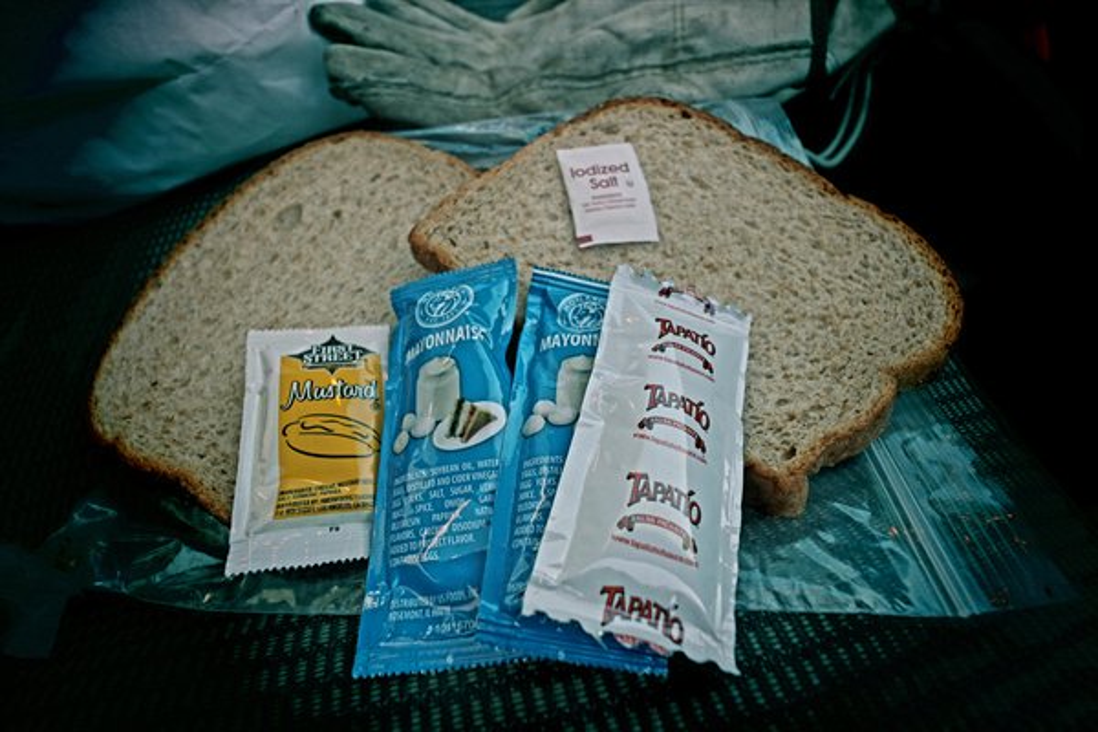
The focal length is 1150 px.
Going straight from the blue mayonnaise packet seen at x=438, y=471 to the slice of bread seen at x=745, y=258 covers 10.6 cm.
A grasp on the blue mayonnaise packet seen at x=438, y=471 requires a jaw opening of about 2.7 cm.
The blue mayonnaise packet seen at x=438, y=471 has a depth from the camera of 26.5 cm.
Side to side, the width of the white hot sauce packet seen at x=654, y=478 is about 4.0 cm.
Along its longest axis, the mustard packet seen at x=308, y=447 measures 6.1 cm.
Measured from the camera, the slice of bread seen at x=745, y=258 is 31.1 cm away.
